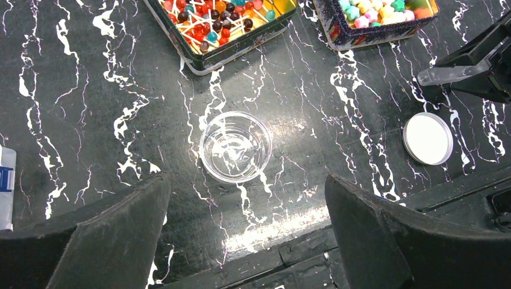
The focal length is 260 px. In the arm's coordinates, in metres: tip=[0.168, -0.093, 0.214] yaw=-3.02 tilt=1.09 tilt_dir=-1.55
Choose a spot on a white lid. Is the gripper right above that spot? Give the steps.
White lid: pixel (426, 132)
Where the gripper would land: (218, 191)
Offset right in the image ≈ 0.331 m
Offset up in the image ≈ 0.098 m
Image right, in the arm's axes = (cos(yaw), sin(yaw)) = (cos(-3.02), sin(-3.02)) = (-0.993, -0.121)
Image up, in the arm's axes = (-sin(yaw), cos(yaw)) = (0.121, -0.993)
Move = offset right × image right + offset up × image up = 0.331 × (-0.993, -0.121) + 0.098 × (0.121, -0.993) = (-0.317, -0.137) m
New position = tip + move = (0.168, -0.093) + (-0.317, -0.137) = (-0.149, -0.230) m
Distance to move = √((-0.317)² + (-0.137)²) = 0.345 m
Lined up (within 0.02 m)? 0.345 ≥ 0.02, so no
